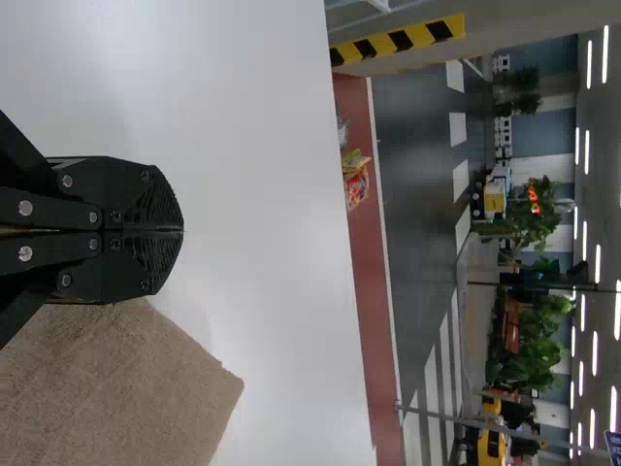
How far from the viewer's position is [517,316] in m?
11.719

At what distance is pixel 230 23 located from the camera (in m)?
0.338

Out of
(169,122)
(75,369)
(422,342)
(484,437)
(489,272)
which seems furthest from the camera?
(489,272)

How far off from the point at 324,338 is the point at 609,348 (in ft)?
33.396

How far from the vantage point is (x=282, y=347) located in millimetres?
407

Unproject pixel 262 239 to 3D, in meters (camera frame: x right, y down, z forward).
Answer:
(-0.047, 0.010, 0.379)

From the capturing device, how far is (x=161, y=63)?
0.904 ft

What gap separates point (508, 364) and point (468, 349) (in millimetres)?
4155

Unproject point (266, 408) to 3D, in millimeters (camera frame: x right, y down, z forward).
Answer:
(-44, 180, 382)

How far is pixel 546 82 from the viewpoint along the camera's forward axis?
12.129 metres

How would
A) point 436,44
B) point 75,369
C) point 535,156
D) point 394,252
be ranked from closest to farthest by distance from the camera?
point 75,369 → point 436,44 → point 394,252 → point 535,156

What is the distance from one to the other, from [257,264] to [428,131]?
4792mm

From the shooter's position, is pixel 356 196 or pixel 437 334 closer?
pixel 356 196

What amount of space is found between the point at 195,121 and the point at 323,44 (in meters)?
0.264

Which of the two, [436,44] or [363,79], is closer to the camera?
[436,44]

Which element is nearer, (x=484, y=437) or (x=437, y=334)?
(x=437, y=334)

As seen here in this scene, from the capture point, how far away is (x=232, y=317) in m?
0.340

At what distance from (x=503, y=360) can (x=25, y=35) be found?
12.204 metres

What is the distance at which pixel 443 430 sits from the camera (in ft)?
17.856

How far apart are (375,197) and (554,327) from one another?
11.513m

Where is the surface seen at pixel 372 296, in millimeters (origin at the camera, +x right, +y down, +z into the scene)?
(482, 521, 2952)

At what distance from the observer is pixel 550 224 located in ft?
27.037

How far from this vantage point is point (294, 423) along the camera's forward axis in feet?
1.397
